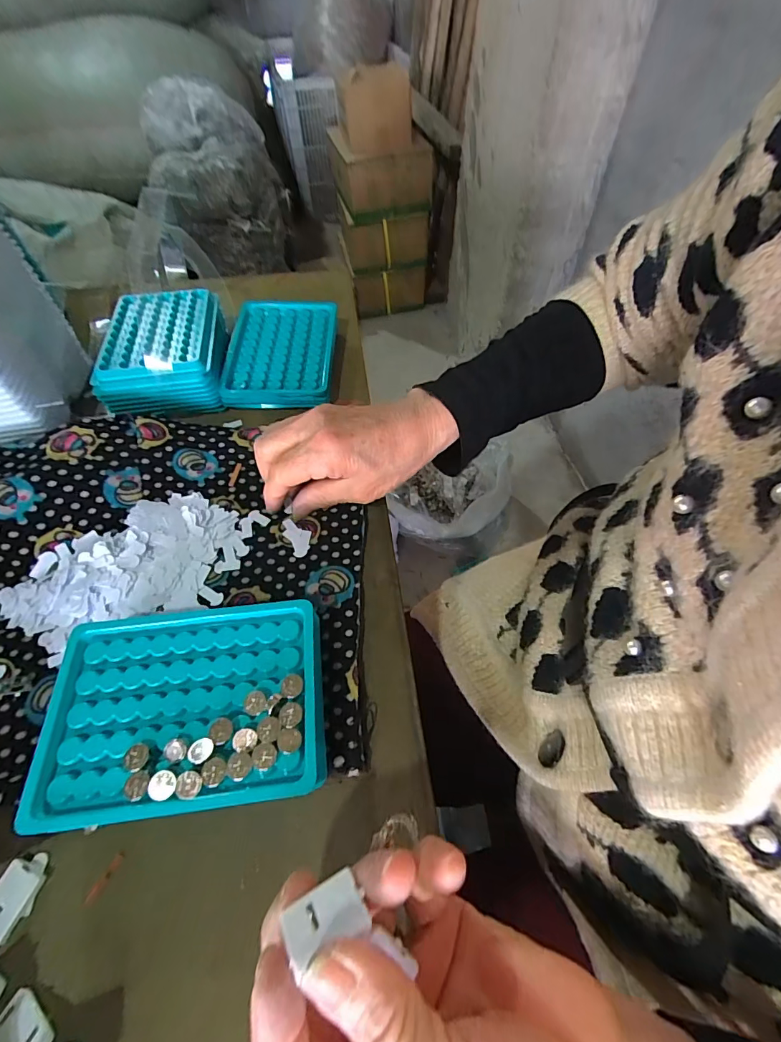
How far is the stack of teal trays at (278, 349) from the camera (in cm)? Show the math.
Opposite edges: (225, 355), (333, 355)
Actual span: about 10.2 cm
Span in pixels = 333 - 225 = 108 px
Focal length: about 430 px
Distance from the camera = focal length * actual span / span in pixels = 430 * 10.2 / 108 = 40.6 cm
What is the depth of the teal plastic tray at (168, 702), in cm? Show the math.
Opposite edges: (37, 740), (323, 700)
Actual span: about 15.3 cm
Span in pixels = sqrt((323 - 37)^2 + (740 - 700)^2) = 289 px
Distance from the camera = focal length * actual span / span in pixels = 430 * 15.3 / 289 = 22.8 cm
